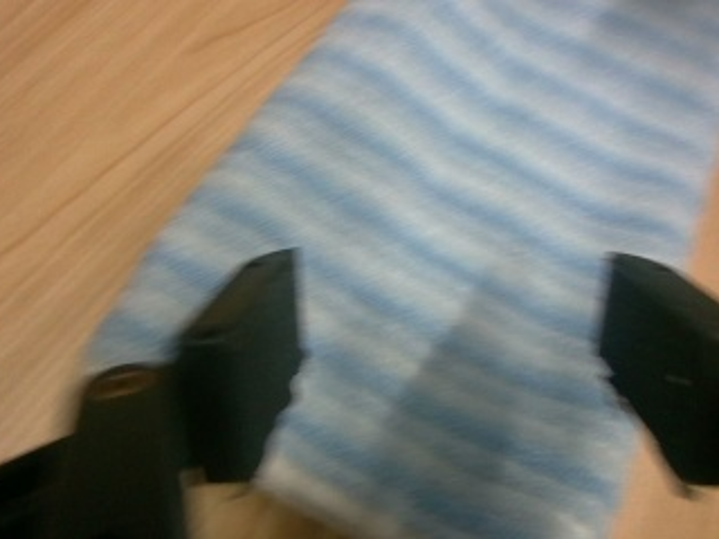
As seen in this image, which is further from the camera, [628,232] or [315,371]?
[628,232]

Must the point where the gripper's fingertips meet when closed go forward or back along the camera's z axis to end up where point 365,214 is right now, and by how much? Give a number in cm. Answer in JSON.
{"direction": "forward", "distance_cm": 2.5}

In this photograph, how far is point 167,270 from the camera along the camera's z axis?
0.354 feet

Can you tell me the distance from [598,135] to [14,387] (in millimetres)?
186

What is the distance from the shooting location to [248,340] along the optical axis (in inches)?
2.86

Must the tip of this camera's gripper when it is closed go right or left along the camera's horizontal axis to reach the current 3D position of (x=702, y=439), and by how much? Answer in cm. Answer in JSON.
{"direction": "right", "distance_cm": 2.7}

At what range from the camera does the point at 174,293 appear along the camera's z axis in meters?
0.107

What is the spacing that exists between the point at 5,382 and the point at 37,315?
19 mm

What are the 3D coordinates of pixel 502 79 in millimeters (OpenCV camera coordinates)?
(47, -63, 158)

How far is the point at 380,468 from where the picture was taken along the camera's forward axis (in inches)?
3.90

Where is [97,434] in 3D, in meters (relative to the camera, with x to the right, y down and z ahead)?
(-0.030, 0.019, 0.060)

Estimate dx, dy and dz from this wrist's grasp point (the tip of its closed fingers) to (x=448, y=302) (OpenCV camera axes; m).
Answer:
(0.004, 0.001, 0.022)

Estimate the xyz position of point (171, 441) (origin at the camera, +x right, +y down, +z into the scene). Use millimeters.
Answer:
(-22, 20, 60)

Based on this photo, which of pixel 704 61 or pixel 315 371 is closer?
pixel 315 371

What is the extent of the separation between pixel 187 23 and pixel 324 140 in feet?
0.275

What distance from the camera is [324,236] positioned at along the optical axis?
0.126m

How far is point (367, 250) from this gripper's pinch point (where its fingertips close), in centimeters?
3.2

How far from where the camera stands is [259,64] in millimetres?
176

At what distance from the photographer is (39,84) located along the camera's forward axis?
16.7 centimetres

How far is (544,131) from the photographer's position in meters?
0.154

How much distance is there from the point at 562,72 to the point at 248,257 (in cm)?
12.4

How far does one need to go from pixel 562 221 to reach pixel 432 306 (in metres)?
0.050

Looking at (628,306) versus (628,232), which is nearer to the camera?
(628,306)

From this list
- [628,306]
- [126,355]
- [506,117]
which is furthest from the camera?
[506,117]

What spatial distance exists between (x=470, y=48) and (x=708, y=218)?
0.347 feet

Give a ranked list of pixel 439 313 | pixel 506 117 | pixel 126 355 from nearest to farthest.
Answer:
pixel 126 355, pixel 439 313, pixel 506 117

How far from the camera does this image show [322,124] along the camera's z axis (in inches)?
5.50
